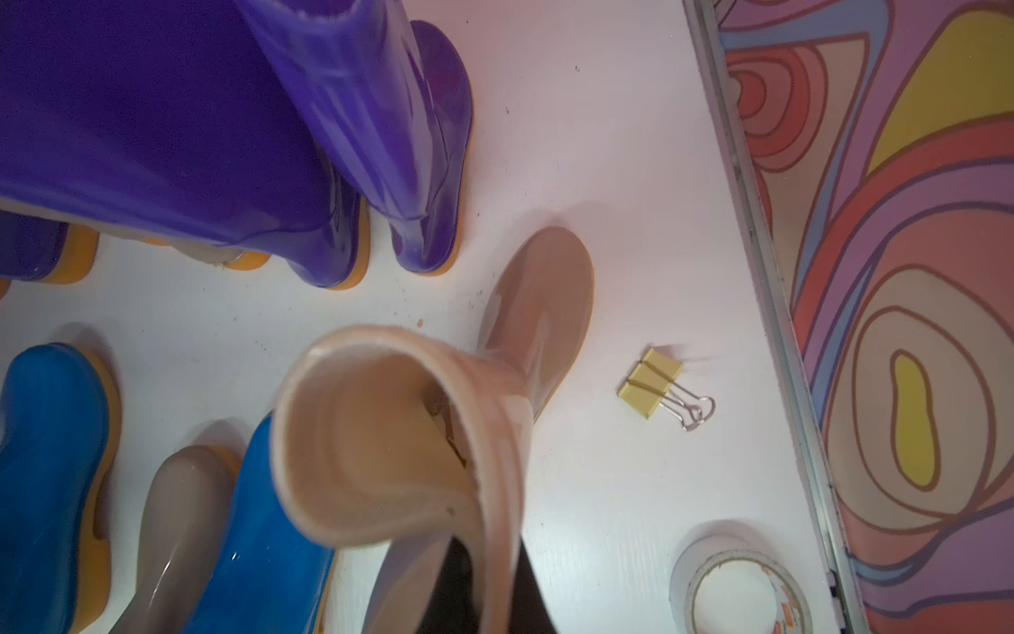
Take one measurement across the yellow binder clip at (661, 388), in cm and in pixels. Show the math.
Physical size ≈ 7.6 cm
Edges: (634, 369), (706, 421)
Apparent size = √((706 - 634)² + (421 - 369)²) = 89 px
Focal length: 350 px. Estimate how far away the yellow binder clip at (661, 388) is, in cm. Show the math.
Depth = focal length × physical size / apparent size = 350 × 7.6 / 89 = 29.9 cm
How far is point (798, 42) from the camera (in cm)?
32.3
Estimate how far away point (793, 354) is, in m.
0.338
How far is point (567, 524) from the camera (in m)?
0.308
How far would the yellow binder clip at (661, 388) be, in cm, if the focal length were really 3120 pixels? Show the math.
Depth = focal length × physical size / apparent size = 3120 × 7.6 / 89 = 266.4 cm
